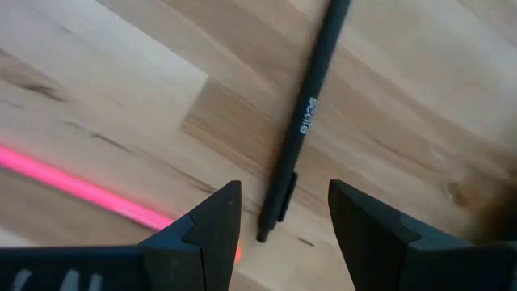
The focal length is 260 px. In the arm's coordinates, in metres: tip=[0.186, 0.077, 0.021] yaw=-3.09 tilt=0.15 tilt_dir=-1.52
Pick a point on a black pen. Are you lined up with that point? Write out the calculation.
Black pen: pixel (305, 121)
Where the gripper would land: (283, 169)
Gap right in the picture ≈ 0.010 m
Gap up in the picture ≈ 0.026 m
Picture right, in the arm's axes = (cos(yaw), sin(yaw)) = (cos(-3.09), sin(-3.09)) = (-0.999, -0.052)
Picture up, in the arm's axes = (-sin(yaw), cos(yaw)) = (0.052, -0.999)
Move = gap right * picture right + gap up * picture up = 0.010 * (-0.999, -0.052) + 0.026 * (0.052, -0.999) = (-0.009, -0.026) m
Target = tip + move = (0.186, 0.077) + (-0.009, -0.026) = (0.177, 0.051) m
Length of the move = sqrt((-0.009)^2 + (-0.026)^2) = 0.028 m
Lined up (within 0.02 m)? 0.028 >= 0.02, so no
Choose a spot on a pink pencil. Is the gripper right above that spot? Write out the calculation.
Pink pencil: pixel (73, 185)
Where the gripper would land: (283, 169)
Gap right in the picture ≈ -0.113 m
Gap up in the picture ≈ -0.009 m
Picture right, in the arm's axes = (cos(yaw), sin(yaw)) = (cos(-3.09), sin(-3.09)) = (-0.999, -0.052)
Picture up, in the arm's axes = (-sin(yaw), cos(yaw)) = (0.052, -0.999)
Move = gap right * picture right + gap up * picture up = -0.113 * (-0.999, -0.052) + (-0.009) * (0.052, -0.999) = (0.112, 0.015) m
Target = tip + move = (0.186, 0.077) + (0.112, 0.015) = (0.298, 0.092) m
Length of the move = sqrt(0.112^2 + 0.015^2) = 0.113 m
Lined up (within 0.02 m)? 0.113 >= 0.02, so no
